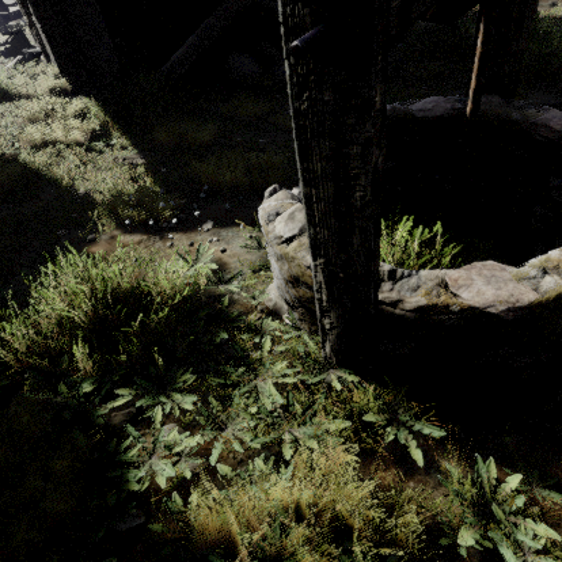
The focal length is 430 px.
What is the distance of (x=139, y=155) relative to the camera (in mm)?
5360

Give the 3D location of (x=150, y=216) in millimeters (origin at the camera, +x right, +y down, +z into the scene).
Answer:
(-1188, -585, 3797)

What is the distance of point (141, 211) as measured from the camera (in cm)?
387

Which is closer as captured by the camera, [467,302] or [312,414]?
[467,302]

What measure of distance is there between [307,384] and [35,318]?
165cm

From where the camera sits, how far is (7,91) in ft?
26.2

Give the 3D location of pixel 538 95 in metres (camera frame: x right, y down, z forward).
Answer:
(4.29, -3.14, 7.55)

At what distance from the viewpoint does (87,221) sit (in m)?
3.82

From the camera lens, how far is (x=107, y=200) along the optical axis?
382 centimetres

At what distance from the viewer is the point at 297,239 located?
2.19 metres

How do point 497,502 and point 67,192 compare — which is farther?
point 67,192

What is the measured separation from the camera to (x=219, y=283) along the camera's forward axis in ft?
9.80

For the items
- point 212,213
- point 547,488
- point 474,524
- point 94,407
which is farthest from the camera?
point 212,213

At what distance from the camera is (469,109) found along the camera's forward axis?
6.87 ft

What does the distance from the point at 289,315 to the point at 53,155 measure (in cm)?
410

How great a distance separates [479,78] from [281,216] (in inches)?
43.3

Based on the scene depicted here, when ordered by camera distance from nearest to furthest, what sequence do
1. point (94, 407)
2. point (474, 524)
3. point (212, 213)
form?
point (474, 524) < point (94, 407) < point (212, 213)

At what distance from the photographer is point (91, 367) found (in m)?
2.18

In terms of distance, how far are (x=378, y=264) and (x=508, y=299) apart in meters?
0.54

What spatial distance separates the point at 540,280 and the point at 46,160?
5057 mm

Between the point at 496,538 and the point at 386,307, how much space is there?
88cm

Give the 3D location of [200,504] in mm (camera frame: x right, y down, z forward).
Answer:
(-325, 872, 1721)

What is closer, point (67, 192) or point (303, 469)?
point (303, 469)
